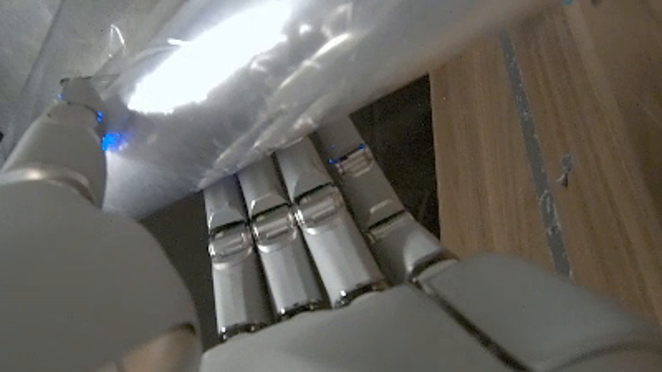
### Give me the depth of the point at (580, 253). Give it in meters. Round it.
0.27m.

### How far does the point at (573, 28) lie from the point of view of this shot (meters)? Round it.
0.31m.

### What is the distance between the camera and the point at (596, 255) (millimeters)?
257mm.

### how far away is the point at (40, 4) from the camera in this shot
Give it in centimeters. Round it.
89cm.

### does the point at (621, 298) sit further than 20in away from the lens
No.

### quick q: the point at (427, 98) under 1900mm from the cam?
Yes.

